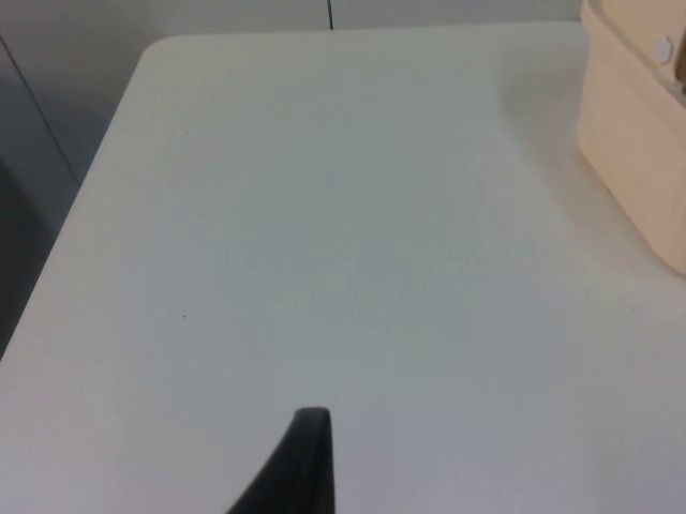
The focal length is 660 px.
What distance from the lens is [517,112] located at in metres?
0.63

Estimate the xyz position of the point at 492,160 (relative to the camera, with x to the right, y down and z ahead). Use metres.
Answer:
(0.130, -0.097, 0.589)

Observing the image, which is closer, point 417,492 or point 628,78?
point 417,492

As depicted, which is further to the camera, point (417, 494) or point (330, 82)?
point (330, 82)

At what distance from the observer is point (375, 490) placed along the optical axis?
0.39 meters

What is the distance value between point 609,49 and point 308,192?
26.0cm

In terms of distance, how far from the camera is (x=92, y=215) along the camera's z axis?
57.3 centimetres

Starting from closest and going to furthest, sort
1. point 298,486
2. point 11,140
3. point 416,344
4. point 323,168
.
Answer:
point 298,486, point 416,344, point 323,168, point 11,140

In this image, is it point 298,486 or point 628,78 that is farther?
point 628,78

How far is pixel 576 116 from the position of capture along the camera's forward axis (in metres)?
0.62

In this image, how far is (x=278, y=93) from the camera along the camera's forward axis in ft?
2.23

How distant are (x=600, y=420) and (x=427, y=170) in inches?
10.39

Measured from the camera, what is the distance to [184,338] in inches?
18.82

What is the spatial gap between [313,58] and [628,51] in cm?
36.2

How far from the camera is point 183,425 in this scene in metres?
0.43

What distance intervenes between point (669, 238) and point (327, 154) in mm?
295

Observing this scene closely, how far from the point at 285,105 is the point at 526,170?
24.9 cm

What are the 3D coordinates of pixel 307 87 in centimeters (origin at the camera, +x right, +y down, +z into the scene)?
(-4.2, -18.8, 68.3)

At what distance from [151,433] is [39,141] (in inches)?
24.91

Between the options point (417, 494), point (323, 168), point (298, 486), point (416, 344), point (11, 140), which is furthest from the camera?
point (11, 140)

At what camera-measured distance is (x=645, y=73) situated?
43.7cm

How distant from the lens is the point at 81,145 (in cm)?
91.3

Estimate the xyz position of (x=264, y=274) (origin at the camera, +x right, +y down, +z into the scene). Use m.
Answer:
(-0.065, 0.005, 0.515)
